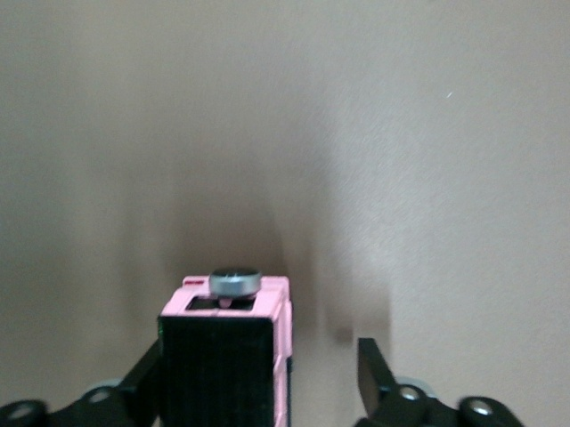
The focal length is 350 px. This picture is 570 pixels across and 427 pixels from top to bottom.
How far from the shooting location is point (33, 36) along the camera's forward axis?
0.17m

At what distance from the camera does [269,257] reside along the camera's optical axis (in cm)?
16.6

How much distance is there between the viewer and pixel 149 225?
0.554ft

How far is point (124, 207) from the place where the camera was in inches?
6.65

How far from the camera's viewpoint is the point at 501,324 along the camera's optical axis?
162 mm

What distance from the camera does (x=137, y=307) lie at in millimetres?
171

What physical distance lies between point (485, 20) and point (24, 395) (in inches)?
11.40

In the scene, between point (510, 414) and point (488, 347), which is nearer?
point (510, 414)

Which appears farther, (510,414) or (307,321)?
(307,321)

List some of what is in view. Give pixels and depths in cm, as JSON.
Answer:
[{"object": "pink jeep toy", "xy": [226, 347], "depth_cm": 11.6}]

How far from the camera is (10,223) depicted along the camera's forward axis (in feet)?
0.56

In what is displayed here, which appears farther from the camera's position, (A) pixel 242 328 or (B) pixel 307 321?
(B) pixel 307 321

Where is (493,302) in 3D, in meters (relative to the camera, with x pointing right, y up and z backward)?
(0.098, -0.041, -0.162)

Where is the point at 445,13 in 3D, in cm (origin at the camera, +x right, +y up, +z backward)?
(7.3, 9.4, -15.8)

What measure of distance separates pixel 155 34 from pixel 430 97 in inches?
5.29

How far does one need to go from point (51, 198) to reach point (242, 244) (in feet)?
0.32

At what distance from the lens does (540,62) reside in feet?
0.52

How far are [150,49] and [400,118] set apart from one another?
12.4 cm
